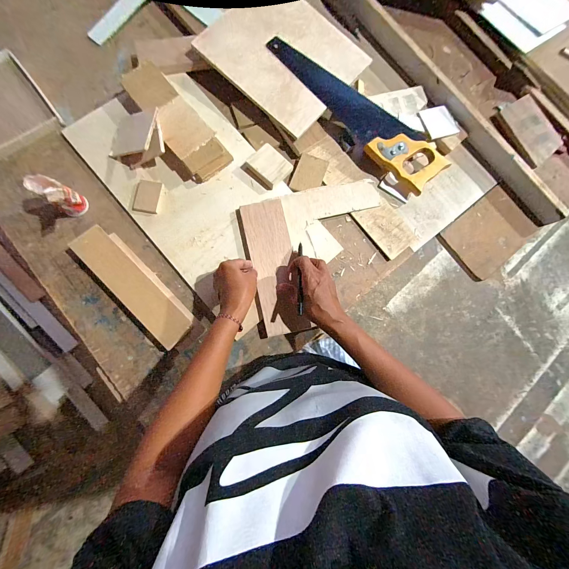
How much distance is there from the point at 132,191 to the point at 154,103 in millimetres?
163

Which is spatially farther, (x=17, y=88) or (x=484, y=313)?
(x=484, y=313)

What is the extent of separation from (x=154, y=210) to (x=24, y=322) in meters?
1.03

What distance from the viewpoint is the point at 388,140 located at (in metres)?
0.50

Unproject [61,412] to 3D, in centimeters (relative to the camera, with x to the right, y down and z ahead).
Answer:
(-88.9, 50.9, 104.9)

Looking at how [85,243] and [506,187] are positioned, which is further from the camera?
[506,187]

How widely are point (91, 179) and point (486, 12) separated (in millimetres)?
886

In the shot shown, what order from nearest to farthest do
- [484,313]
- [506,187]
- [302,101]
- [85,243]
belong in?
[85,243] → [302,101] → [506,187] → [484,313]

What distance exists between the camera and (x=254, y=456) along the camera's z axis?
0.704 feet

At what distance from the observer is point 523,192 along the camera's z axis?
53.2 centimetres

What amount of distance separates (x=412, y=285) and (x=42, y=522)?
1.83 metres

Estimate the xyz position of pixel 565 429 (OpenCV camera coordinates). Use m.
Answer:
(1.396, 0.721, 1.305)

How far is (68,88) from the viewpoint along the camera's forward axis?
0.49m

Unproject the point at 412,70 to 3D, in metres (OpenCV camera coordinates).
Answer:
(0.274, -0.460, 0.564)

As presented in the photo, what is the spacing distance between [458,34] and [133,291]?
870 mm

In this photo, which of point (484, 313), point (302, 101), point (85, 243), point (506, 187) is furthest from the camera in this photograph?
point (484, 313)

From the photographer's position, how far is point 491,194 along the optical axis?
54.2cm

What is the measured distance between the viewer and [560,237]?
4.761ft

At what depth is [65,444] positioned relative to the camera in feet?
3.47

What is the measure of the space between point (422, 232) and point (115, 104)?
634mm

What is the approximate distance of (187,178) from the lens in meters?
0.49

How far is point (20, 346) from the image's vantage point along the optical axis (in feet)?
3.39

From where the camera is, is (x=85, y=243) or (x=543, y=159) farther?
(x=543, y=159)
